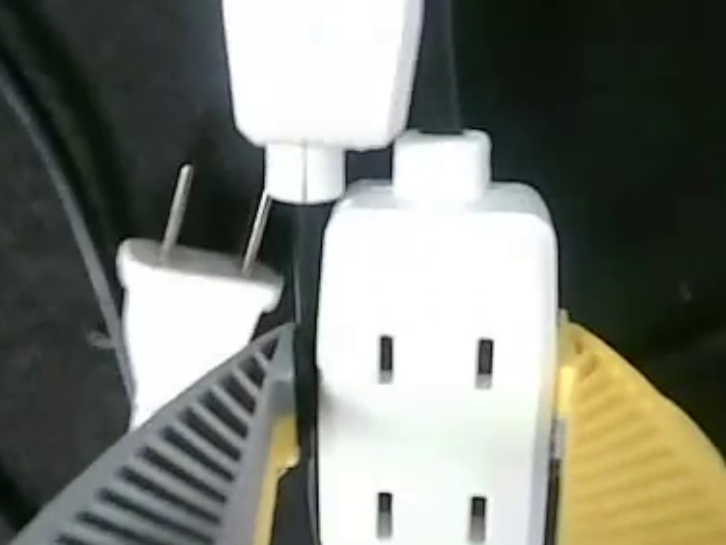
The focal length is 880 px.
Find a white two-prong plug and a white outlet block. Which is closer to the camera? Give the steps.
White two-prong plug: at (197, 302), depth ~ 12.7 cm
White outlet block: at (437, 277), depth ~ 10.6 cm
Depths: 10.6 < 12.7
Answer: white outlet block
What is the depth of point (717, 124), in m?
0.130
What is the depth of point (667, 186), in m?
0.133
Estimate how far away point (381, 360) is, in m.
0.111
